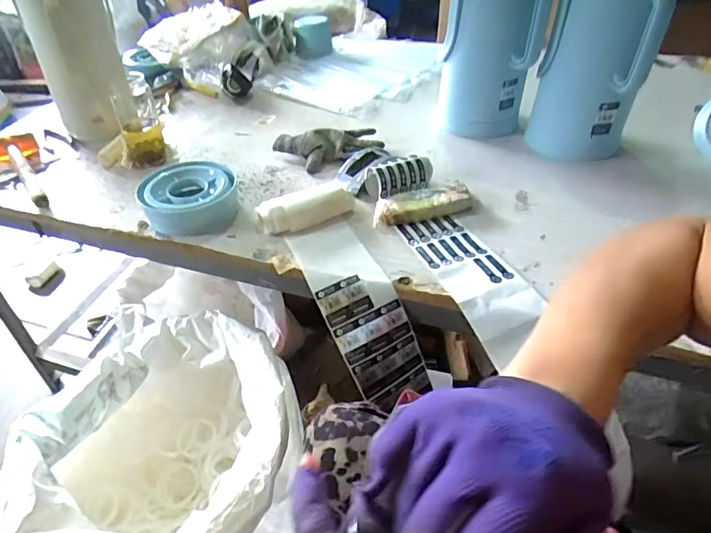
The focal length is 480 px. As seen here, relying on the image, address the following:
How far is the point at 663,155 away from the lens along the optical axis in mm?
932

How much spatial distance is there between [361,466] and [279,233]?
1.181 feet

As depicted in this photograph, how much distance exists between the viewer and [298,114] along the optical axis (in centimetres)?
106.6

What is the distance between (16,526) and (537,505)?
54.0cm

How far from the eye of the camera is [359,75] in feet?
3.990

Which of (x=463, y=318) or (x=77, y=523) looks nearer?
(x=77, y=523)

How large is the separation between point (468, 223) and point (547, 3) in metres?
0.391

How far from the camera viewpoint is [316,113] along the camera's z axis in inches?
41.04

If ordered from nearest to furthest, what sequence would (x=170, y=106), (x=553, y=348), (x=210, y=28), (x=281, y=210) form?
(x=553, y=348)
(x=281, y=210)
(x=170, y=106)
(x=210, y=28)

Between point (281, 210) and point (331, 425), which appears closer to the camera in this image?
point (331, 425)

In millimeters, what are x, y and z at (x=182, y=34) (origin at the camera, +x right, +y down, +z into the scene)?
(-418, -561, 1137)

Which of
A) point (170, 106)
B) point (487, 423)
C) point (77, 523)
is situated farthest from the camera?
point (170, 106)

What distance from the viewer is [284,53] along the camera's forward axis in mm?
1220

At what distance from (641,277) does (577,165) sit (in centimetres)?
58.9

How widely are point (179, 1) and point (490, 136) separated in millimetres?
1853

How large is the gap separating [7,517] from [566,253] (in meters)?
0.756

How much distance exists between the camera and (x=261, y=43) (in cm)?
120.7

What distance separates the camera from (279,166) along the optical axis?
87.4 centimetres

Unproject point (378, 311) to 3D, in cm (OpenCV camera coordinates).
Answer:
(2.9, 5.9, 64.1)

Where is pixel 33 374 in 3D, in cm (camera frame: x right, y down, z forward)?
(-84.6, 28.4, 120.5)

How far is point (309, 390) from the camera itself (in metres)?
1.263

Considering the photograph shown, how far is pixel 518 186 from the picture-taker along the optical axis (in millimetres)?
815

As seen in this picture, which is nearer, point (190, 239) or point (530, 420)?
point (530, 420)
